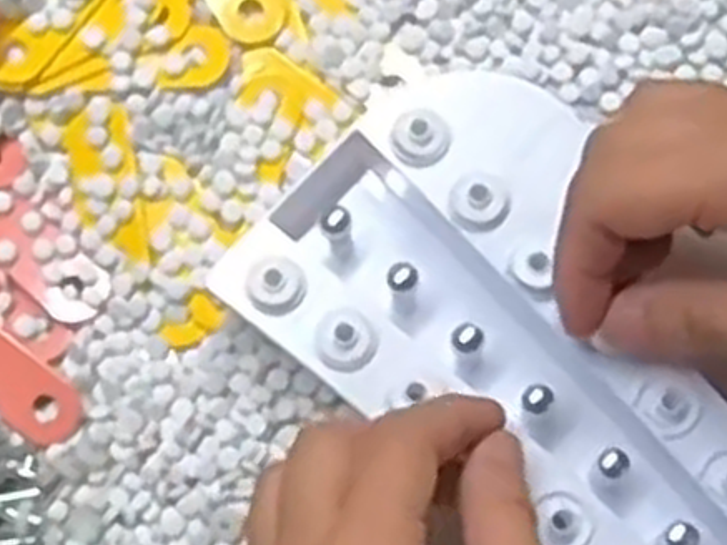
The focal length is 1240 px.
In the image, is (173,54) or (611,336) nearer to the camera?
(611,336)

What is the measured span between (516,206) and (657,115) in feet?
0.169

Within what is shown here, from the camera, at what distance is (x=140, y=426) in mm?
393

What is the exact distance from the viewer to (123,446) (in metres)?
0.391

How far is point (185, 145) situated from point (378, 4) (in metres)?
0.084

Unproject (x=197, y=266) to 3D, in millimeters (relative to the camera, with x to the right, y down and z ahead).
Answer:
(-55, -2, 405)

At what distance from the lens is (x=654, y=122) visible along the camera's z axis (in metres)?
0.352

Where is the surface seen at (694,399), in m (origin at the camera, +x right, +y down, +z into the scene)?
(0.095, 0.037, 0.364)

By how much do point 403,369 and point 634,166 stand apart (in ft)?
0.288

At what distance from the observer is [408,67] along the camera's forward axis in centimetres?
43.0

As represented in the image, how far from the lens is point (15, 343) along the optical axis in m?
0.398

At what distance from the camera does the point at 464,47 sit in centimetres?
43.3

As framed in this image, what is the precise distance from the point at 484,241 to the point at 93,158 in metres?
0.133

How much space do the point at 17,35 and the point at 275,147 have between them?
94mm

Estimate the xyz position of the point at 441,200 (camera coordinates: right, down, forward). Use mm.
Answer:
(24, -22, 387)

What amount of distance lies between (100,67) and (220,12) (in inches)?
1.83

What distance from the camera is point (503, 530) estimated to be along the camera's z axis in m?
0.319

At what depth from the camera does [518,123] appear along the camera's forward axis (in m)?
0.393

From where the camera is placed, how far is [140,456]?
0.390 m

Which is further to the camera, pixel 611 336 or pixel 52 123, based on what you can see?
pixel 52 123
